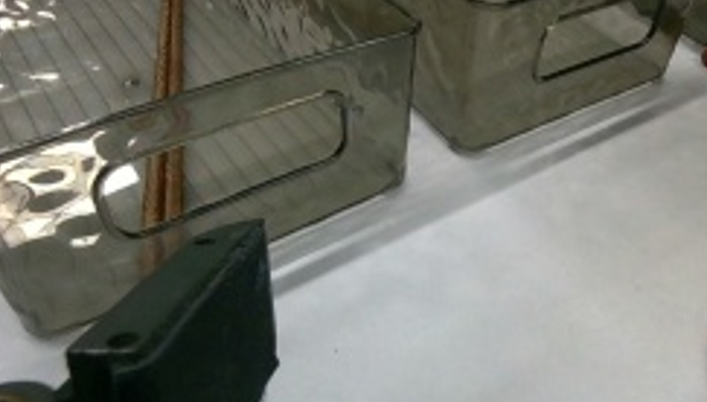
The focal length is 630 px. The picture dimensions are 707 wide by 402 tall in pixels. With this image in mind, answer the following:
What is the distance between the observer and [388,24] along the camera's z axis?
244 mm

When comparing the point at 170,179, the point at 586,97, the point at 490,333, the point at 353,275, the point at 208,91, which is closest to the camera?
the point at 208,91

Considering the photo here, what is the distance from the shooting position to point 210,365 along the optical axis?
8.1 cm

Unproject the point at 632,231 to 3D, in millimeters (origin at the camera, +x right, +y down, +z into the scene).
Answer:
(119, 13, 256)

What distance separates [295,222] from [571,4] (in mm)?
146

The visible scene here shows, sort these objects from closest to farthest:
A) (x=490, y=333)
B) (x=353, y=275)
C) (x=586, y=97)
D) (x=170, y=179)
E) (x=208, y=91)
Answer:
(x=208, y=91) → (x=490, y=333) → (x=353, y=275) → (x=170, y=179) → (x=586, y=97)

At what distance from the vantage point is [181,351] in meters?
0.074

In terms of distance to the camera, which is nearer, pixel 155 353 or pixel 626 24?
pixel 155 353

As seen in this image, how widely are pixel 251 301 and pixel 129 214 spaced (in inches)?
7.19

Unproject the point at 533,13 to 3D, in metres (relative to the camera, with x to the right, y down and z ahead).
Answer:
(0.073, -0.076, 0.247)

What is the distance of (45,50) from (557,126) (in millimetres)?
263

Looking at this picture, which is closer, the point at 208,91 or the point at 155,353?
the point at 155,353

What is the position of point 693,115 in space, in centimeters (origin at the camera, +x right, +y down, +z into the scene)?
(18.3, -4.7, 31.7)

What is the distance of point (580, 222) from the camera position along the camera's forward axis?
0.260 m

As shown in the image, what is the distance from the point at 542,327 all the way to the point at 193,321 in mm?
173

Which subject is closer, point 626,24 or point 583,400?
point 583,400

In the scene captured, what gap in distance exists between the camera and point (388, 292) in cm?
23.5

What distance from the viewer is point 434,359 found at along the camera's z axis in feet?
0.702

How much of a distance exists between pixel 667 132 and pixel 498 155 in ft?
0.313

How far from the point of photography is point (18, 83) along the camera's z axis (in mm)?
329

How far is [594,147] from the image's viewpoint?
297 millimetres

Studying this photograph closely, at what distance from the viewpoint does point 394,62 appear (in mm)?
227

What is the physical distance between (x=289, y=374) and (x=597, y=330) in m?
0.110
